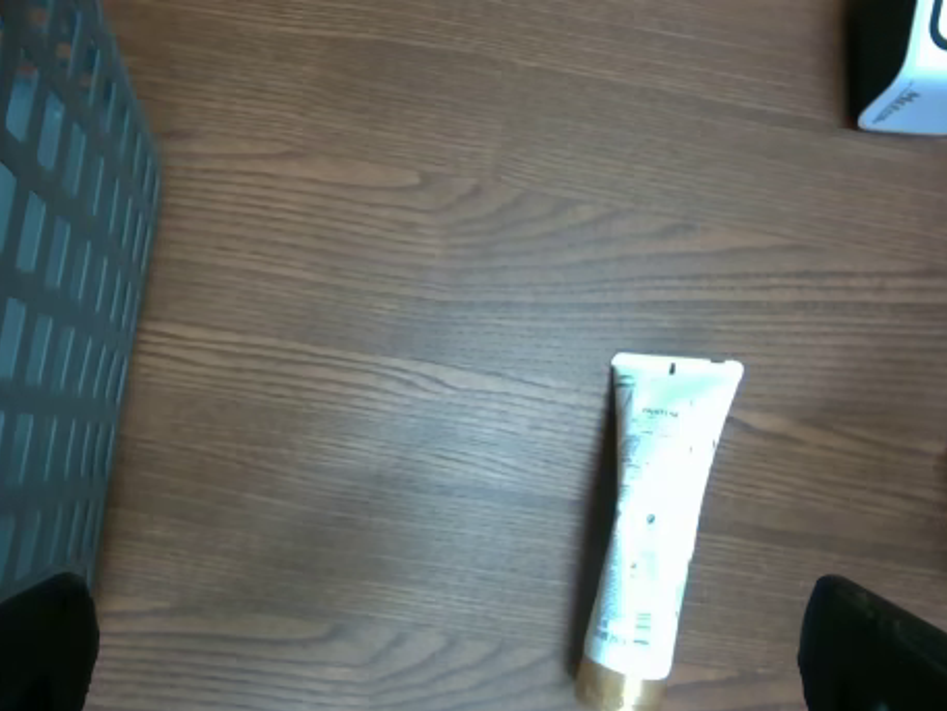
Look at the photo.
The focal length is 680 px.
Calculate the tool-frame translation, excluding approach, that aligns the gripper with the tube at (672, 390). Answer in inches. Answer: Right: 5.5 in / down: 4.4 in
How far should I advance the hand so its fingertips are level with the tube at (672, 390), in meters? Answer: 0.285 m
